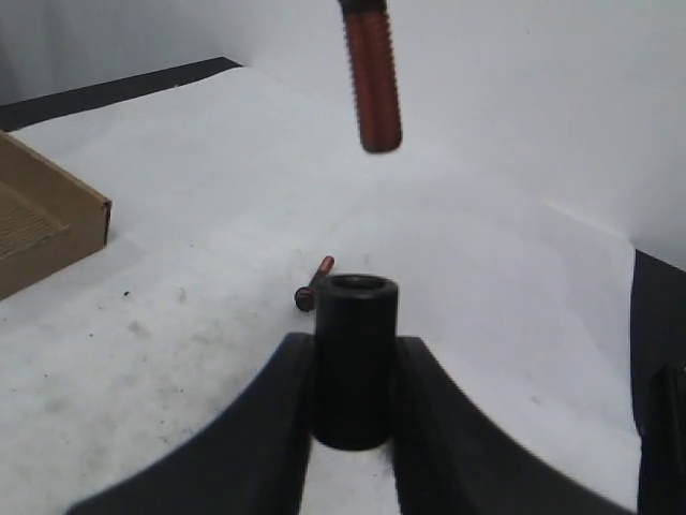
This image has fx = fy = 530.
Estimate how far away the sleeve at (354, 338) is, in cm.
11.4
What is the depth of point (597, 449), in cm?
36.9
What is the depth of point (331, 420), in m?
0.11
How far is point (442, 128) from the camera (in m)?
0.70
